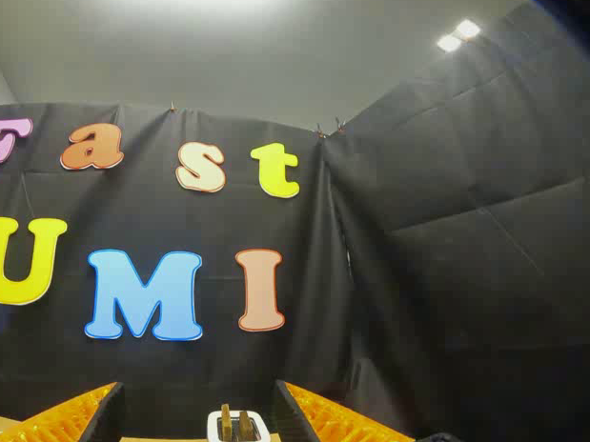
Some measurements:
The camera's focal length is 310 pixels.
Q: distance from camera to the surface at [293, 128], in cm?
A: 154.9 cm.
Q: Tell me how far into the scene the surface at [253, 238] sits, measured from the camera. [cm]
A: 113.6 cm.
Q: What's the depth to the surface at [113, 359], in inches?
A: 28.3 in.
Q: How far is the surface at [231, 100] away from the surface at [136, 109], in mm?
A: 2026 mm.
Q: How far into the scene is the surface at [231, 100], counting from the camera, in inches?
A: 118.3 in.
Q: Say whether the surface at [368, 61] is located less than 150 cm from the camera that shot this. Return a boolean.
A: False
